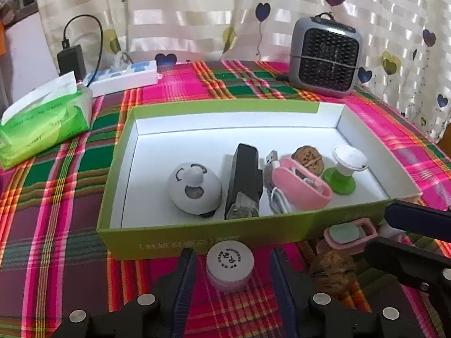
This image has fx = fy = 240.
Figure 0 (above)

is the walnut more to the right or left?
right
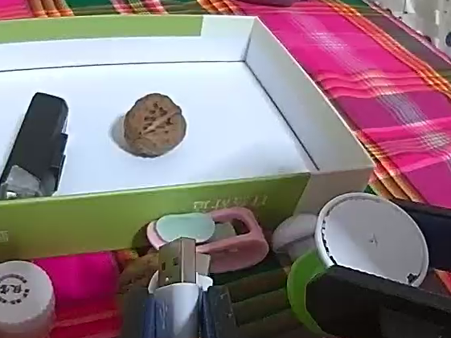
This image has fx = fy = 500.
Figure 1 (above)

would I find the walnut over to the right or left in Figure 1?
left
